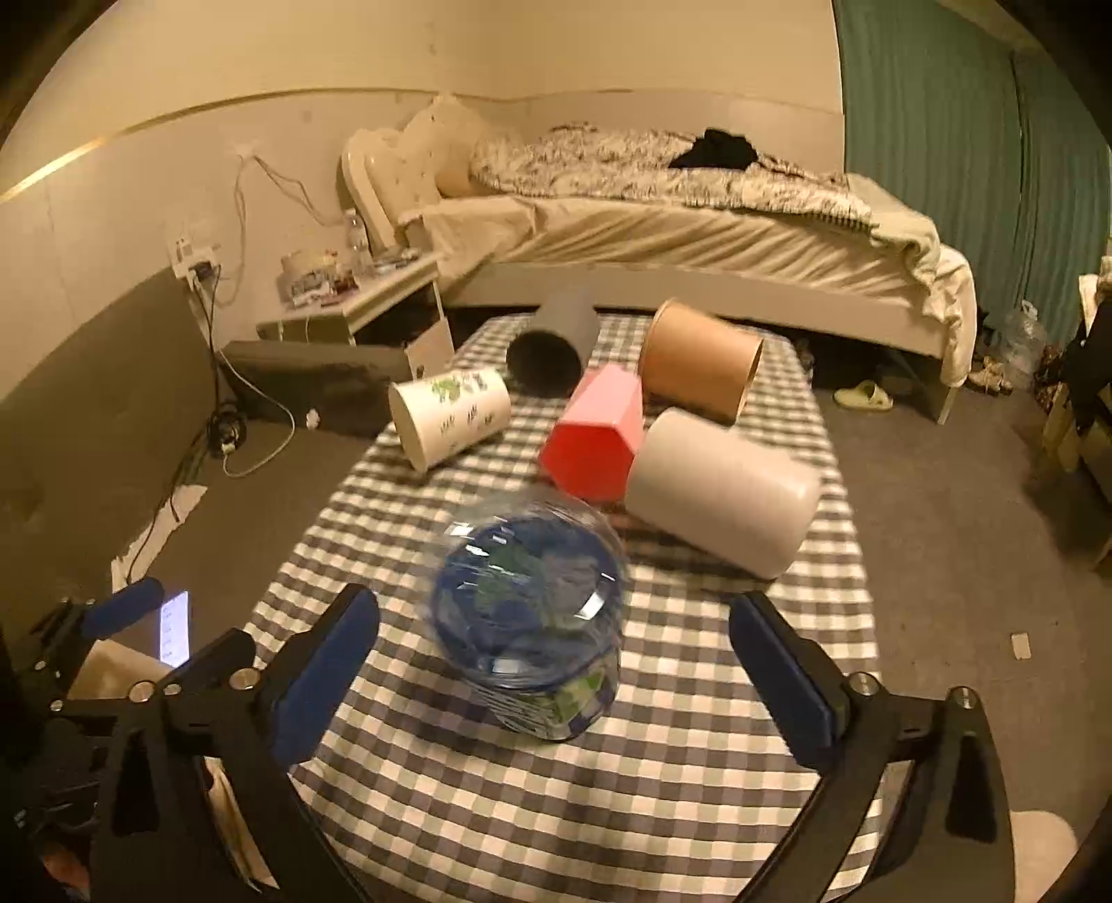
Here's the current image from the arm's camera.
To grasp the grey cup @ <550, 352>, what opening width is needed, in millimeters? Answer in JSON. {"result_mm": 64}
The grey cup @ <550, 352> is how far from the tan cup @ <700, 362>, in millimeters? Answer in JSON. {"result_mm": 129}
What's the z-distance of the grey cup @ <550, 352> from the camera, in millimeters? Answer in JSON. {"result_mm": 362}
